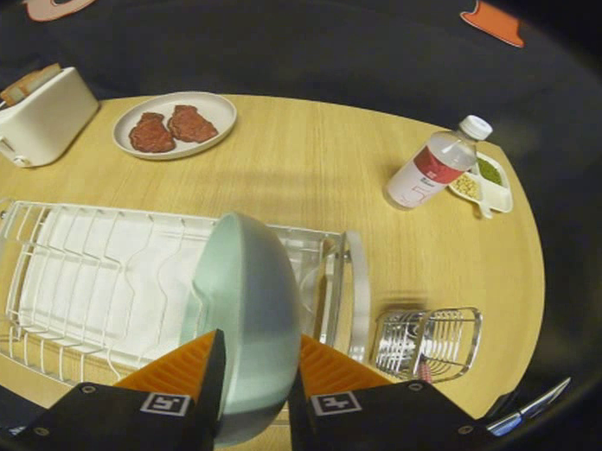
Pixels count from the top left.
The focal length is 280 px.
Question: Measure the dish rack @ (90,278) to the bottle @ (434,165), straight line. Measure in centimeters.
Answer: 43.0 centimeters

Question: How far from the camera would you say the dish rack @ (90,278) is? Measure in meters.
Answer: 0.273 meters

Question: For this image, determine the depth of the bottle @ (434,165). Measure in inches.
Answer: 10.9 inches

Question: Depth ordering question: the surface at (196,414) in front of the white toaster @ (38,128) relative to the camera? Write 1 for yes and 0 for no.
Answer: 1

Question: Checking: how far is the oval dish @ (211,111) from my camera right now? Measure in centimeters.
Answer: 39.4 centimeters

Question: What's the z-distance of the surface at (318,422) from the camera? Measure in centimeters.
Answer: 6.1 centimeters

